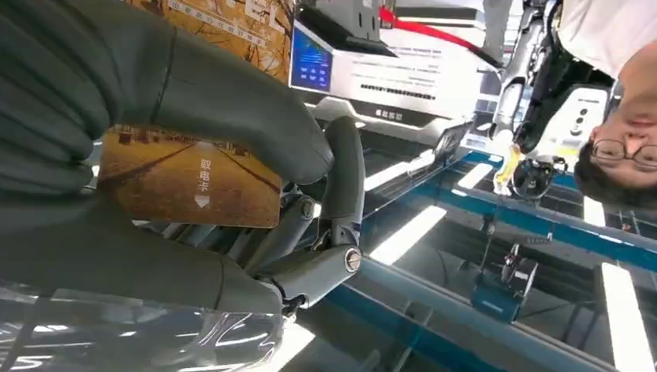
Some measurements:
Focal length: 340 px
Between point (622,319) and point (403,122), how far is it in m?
5.72 m
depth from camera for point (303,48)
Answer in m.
7.87 m
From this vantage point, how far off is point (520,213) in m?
3.92 m
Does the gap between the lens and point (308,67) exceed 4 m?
yes
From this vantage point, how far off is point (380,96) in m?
7.69 m
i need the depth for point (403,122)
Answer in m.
7.57 m
